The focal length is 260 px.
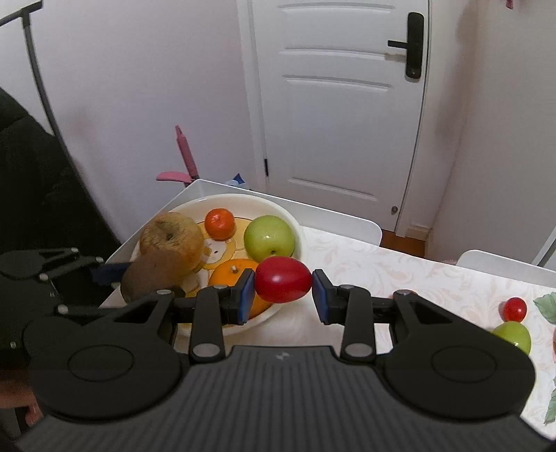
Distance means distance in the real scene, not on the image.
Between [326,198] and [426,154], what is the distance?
1.943 feet

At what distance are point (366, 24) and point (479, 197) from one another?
0.76m

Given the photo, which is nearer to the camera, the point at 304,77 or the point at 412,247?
the point at 304,77

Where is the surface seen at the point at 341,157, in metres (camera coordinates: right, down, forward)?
(0.292, -0.277, 1.210)

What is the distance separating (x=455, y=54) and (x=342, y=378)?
1.11 metres

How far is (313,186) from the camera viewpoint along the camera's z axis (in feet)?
4.56

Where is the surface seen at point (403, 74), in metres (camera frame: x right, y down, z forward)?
(0.483, -0.554, 0.834)

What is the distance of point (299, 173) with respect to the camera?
1.38 meters

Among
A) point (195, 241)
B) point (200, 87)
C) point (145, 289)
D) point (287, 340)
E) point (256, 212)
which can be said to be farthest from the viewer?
point (200, 87)

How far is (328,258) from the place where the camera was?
29.6cm

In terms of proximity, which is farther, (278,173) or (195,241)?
(278,173)

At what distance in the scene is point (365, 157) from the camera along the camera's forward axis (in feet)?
3.78

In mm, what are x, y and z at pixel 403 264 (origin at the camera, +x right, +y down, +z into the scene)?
(144, 58, 277)

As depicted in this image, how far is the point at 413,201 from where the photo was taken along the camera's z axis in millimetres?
1167

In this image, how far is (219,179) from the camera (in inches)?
46.77

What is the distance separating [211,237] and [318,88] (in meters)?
0.96

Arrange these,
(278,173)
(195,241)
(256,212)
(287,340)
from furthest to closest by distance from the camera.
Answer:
1. (278,173)
2. (256,212)
3. (195,241)
4. (287,340)

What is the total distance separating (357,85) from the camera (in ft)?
3.14

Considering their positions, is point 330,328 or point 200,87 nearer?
point 330,328

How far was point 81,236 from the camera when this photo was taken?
1.513 ft

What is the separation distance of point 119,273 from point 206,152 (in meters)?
0.95

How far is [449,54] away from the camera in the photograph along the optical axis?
684mm

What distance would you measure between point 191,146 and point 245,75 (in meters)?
0.47
